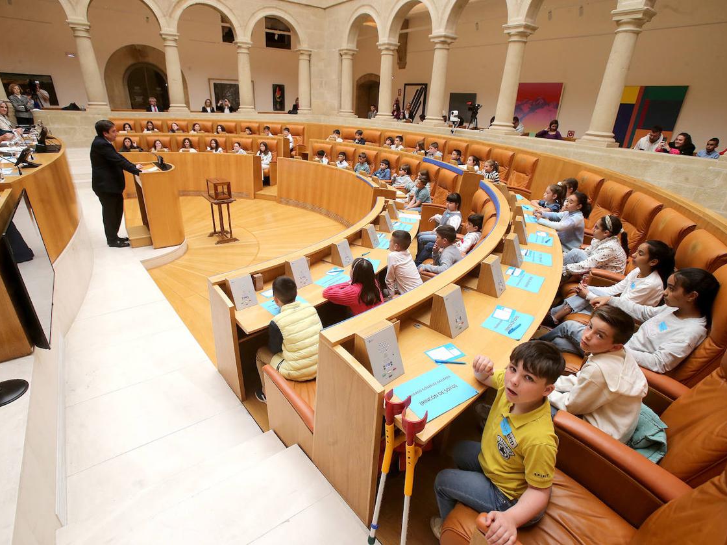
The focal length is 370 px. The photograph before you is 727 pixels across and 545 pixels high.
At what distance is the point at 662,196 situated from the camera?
4.08 metres

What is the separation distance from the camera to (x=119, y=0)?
12.0m

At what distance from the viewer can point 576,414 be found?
69.4 inches

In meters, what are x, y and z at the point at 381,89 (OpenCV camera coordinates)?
(0.50, -5.25, 10.64)

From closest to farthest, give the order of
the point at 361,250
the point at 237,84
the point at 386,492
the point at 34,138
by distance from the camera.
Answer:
1. the point at 386,492
2. the point at 361,250
3. the point at 34,138
4. the point at 237,84

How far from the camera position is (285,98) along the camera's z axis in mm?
15956

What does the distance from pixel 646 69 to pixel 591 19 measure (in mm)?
2025

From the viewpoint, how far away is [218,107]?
47.3 ft

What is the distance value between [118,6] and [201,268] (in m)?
12.9

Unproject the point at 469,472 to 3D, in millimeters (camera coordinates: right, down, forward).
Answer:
(427, 809, 1509)

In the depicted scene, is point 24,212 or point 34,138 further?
point 34,138

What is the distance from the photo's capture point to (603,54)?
32.9ft

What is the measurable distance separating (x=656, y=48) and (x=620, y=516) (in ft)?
38.4

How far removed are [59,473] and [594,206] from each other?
6.18m

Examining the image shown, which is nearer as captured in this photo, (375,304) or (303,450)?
(303,450)

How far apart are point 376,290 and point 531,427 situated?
134cm

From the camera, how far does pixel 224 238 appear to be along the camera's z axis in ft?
18.9

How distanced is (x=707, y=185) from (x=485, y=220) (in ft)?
11.2

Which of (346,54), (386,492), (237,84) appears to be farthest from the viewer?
(237,84)

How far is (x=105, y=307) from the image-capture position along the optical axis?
351 centimetres

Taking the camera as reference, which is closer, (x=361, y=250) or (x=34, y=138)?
(x=361, y=250)

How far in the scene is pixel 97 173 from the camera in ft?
14.0

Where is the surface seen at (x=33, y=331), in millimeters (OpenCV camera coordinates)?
(-1835, 327, 2018)
